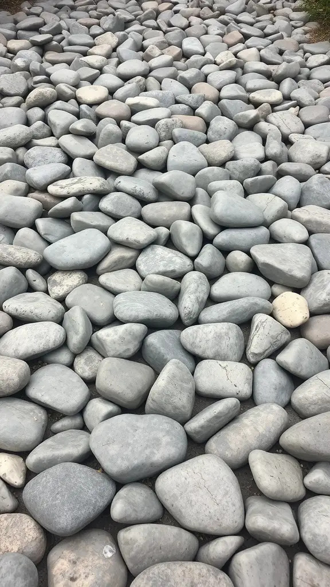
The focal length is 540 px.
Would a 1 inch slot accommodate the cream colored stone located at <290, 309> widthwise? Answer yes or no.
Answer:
No
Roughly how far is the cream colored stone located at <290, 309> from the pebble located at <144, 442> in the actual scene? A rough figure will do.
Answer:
About 14 inches
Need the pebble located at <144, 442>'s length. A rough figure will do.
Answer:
About 5 inches
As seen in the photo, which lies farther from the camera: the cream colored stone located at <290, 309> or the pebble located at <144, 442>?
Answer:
The cream colored stone
